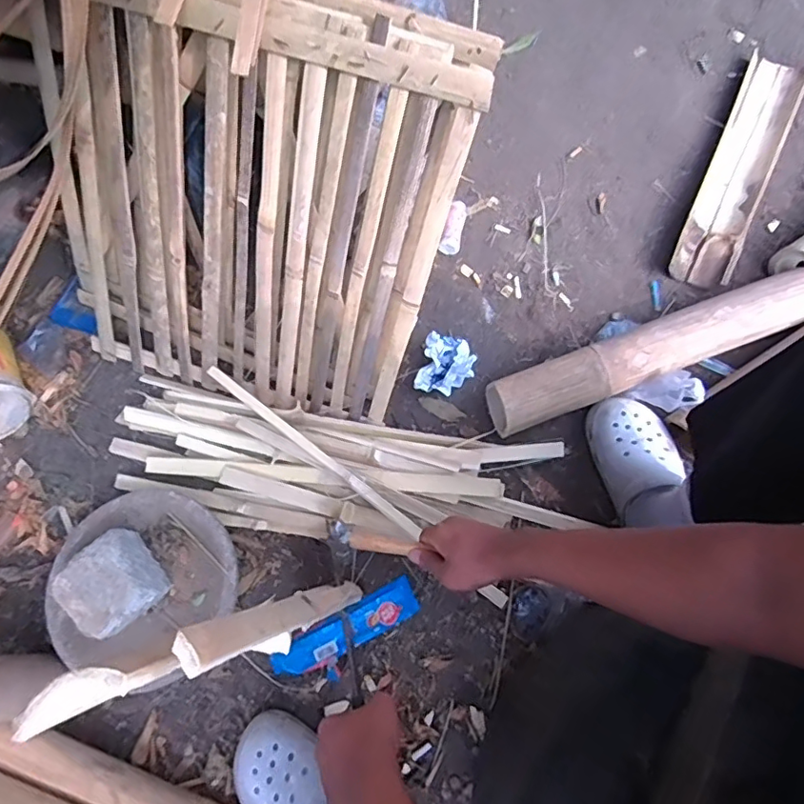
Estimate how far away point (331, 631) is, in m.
0.76
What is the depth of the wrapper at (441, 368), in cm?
85.4
